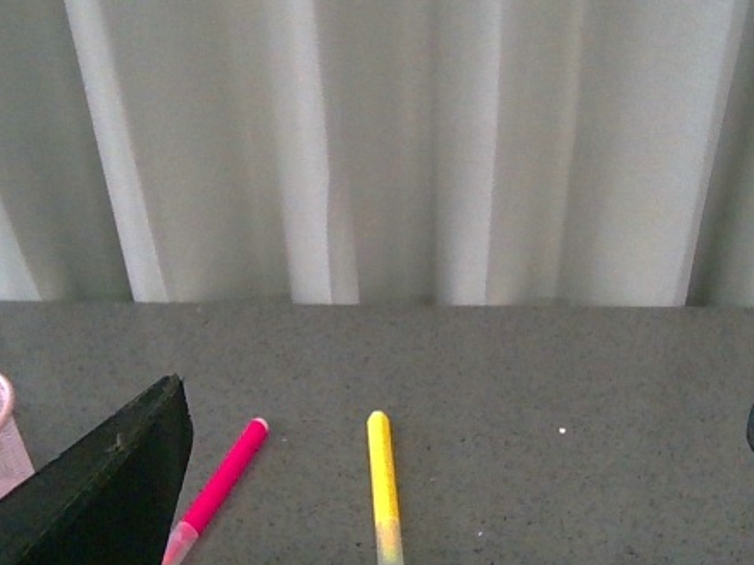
- What is the two-direction offset between the gripper axis and the pink pen at (210, 500)?
A: 132 mm to the left, then 289 mm up B: 132 mm to the right, then 289 mm down C: 132 mm to the right, then 289 mm up D: 132 mm to the left, then 289 mm down
- D
- Along the approach vector, what's the offset from the TCP to the pink pen at (210, 500)?
A: 751 mm B: 406 mm C: 219 mm D: 119 mm
- C
